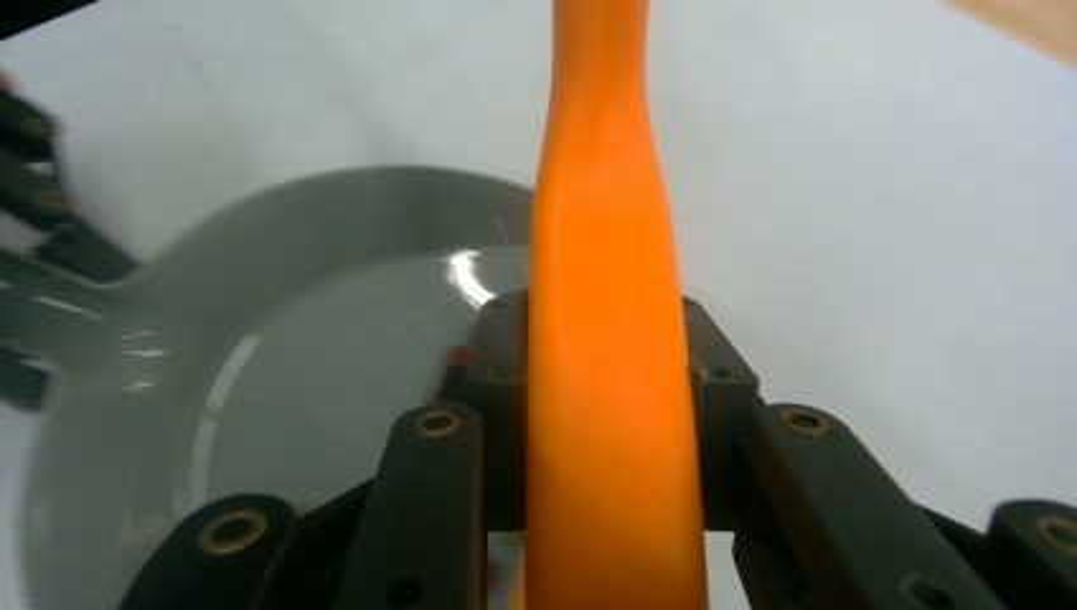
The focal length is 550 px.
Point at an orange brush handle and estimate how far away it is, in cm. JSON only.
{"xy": [615, 514], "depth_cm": 7.0}
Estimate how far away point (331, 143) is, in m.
0.240
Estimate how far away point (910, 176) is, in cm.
20.7
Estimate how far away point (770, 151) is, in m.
0.218
